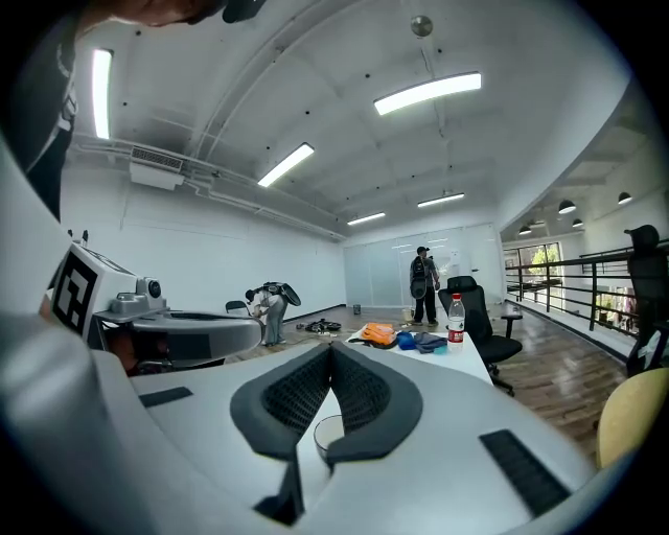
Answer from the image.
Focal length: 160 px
Work out how far the spot at column 298, row 160 is from the camera's viewpoint.
=> 206cm
Which sits in front relative to the camera, the spot at column 218, row 193 or the spot at column 427, row 243?
=> the spot at column 218, row 193
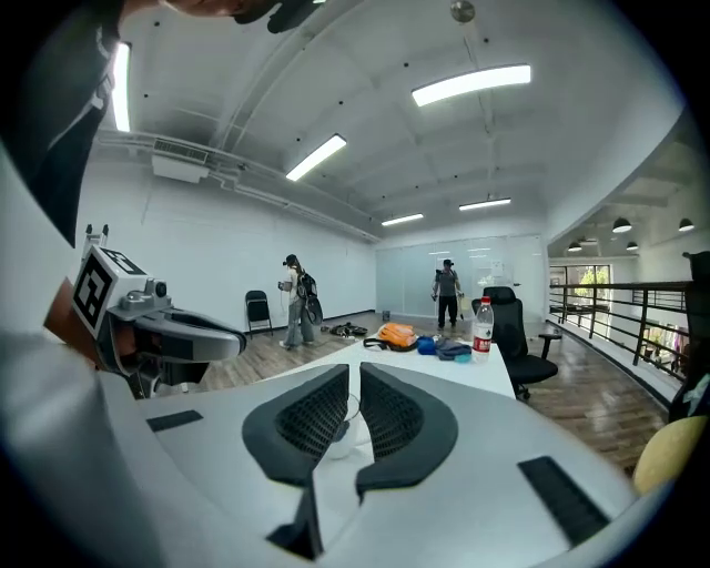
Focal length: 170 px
Work out how far the spot at column 254, row 295 is from the camera's viewpoint.
=> 326cm
Which sits in front relative to the camera, the spot at column 501, row 232 or the spot at column 373, row 224?
=> the spot at column 501, row 232
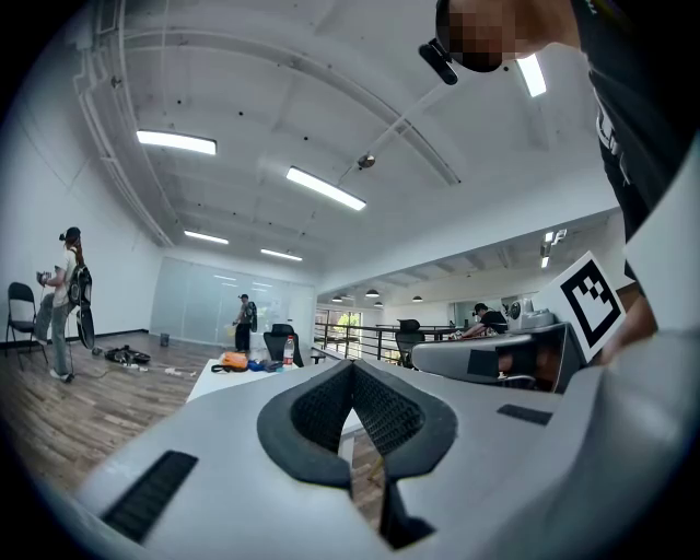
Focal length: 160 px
Work out how far the spot at column 304, row 265 is from the camera's viewpoint.
=> 629cm
Which sits in front relative to the camera, the spot at column 221, row 368 or the spot at column 230, row 163?
=> the spot at column 221, row 368
